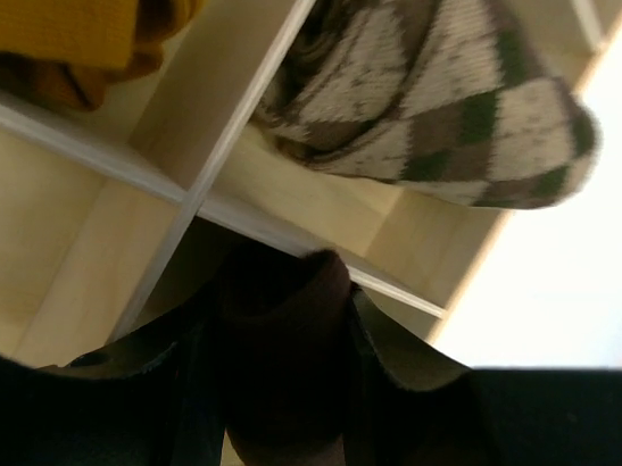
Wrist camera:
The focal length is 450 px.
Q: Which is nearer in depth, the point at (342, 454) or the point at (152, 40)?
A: the point at (152, 40)
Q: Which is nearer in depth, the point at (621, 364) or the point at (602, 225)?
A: the point at (602, 225)
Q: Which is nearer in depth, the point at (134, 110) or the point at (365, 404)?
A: the point at (365, 404)
